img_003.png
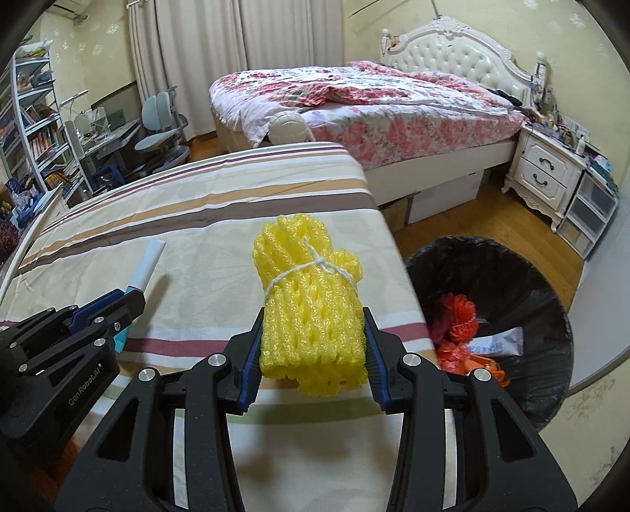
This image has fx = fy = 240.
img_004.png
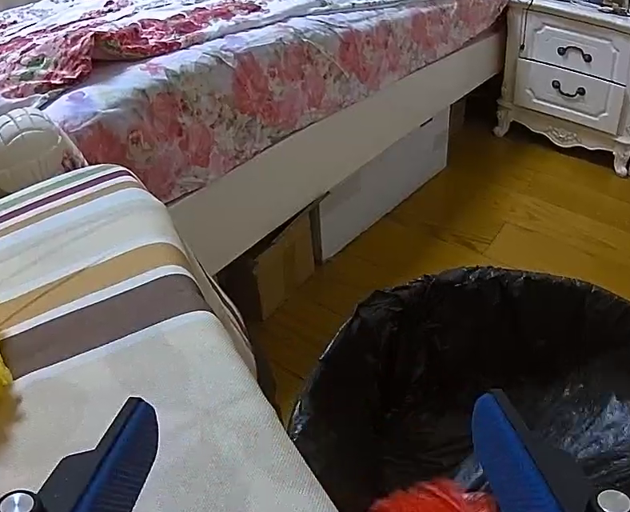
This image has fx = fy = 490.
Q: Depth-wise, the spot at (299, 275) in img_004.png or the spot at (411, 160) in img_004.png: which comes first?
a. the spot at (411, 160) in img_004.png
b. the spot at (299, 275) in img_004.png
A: b. the spot at (299, 275) in img_004.png
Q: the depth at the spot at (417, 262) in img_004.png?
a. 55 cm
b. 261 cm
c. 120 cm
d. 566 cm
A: c. 120 cm
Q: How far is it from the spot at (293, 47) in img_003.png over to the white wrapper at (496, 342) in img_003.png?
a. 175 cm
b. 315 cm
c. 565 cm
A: b. 315 cm
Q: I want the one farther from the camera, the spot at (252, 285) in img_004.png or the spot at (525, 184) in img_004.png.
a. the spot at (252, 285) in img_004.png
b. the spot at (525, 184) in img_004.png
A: b. the spot at (525, 184) in img_004.png
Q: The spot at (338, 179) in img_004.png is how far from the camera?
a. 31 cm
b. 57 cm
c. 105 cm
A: c. 105 cm
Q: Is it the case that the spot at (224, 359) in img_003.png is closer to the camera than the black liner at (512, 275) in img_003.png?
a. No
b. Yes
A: b. Yes
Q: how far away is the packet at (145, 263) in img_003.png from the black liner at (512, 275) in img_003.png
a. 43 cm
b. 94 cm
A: a. 43 cm
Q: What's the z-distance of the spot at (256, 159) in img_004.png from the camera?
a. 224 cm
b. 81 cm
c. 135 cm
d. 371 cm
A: b. 81 cm
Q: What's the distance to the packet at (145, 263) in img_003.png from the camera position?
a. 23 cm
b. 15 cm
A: b. 15 cm
